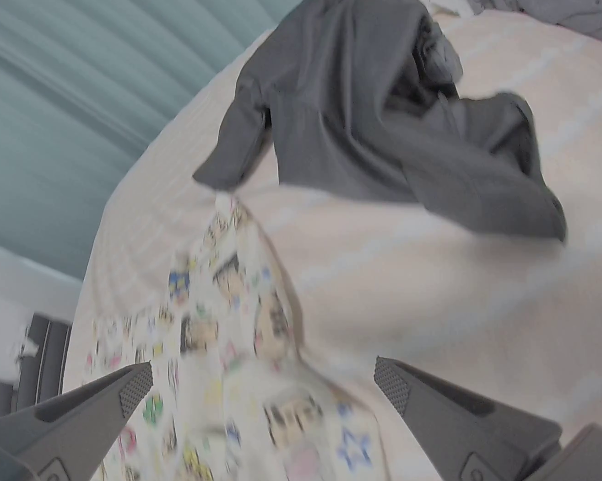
Input: Identify whichever of the point at (x=136, y=252) and the point at (x=416, y=199) lies farther from the camera.
Output: The point at (x=136, y=252)
Input: Identify whichever of the point at (x=90, y=216) and the point at (x=440, y=137) lies farther from the camera.
Output: The point at (x=90, y=216)
Input: Identify whichever of the point at (x=404, y=189) and the point at (x=263, y=67) lies farther from the camera.
Output: The point at (x=263, y=67)
Input: Measure the straight-line distance from the point at (x=416, y=199) to the point at (x=263, y=67).
Output: 27.4 cm
Input: How far apart are the point at (x=90, y=216) and the point at (x=440, y=137) in real space, point to point?
Output: 198.4 cm
